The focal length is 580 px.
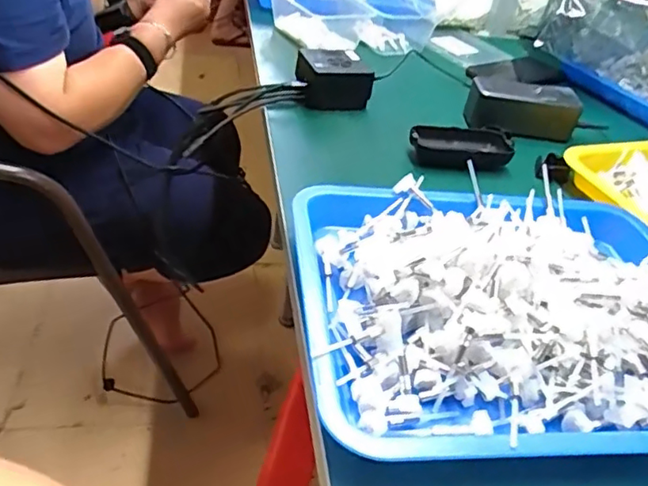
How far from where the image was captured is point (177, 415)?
1199 mm

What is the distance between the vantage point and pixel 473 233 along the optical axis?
0.418 meters

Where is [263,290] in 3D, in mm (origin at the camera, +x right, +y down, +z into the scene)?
(-143, 113, 1372)

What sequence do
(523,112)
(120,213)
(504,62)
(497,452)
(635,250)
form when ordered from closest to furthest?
(497,452) → (635,250) → (523,112) → (120,213) → (504,62)

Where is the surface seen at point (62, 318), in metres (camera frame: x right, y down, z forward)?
(-0.630, 0.182, 1.400)

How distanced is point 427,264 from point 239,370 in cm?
96.9

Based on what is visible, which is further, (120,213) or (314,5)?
(314,5)

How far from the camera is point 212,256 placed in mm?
993

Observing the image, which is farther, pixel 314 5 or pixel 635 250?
pixel 314 5

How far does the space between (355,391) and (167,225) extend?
582mm

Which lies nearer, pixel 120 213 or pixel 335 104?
pixel 335 104

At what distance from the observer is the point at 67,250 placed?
2.913 ft

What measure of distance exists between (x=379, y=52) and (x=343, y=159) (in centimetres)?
31.4

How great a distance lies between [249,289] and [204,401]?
278mm

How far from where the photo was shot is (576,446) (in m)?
0.330

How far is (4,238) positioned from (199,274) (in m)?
0.305

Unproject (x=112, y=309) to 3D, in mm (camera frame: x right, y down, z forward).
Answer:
(-507, 158, 1394)

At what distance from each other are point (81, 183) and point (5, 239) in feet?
0.456

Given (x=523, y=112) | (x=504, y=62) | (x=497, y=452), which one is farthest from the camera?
(x=504, y=62)

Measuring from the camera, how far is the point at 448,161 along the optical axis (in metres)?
0.636

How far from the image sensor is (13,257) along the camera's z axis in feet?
2.914

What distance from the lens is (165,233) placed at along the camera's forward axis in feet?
2.899

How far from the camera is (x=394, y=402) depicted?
35.2 cm
